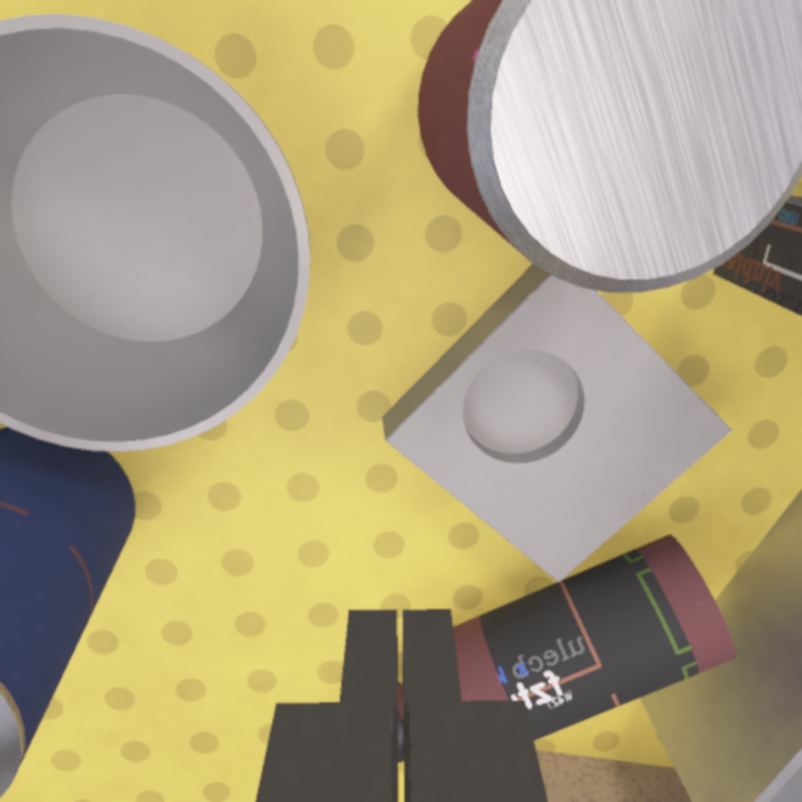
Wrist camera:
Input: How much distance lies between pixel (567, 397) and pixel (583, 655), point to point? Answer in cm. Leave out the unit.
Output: 9.6
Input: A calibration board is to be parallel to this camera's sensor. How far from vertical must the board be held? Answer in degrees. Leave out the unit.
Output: 67
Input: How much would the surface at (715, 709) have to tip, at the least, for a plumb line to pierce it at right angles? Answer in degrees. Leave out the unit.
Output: 90
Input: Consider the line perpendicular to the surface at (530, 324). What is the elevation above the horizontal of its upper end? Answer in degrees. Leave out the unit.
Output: 90
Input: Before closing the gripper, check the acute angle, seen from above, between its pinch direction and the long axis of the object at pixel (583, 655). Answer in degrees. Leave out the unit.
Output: 25
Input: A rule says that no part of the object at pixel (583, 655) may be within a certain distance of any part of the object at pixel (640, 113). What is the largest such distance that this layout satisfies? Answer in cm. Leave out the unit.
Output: 13.3
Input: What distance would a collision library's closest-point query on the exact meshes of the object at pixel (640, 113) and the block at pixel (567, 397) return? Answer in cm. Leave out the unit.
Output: 1.1
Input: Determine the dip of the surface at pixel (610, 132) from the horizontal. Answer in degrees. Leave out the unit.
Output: 0
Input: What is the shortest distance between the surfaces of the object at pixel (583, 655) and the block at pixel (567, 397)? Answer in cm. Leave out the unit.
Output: 0.3
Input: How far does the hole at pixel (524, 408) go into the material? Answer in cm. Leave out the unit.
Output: 0.8
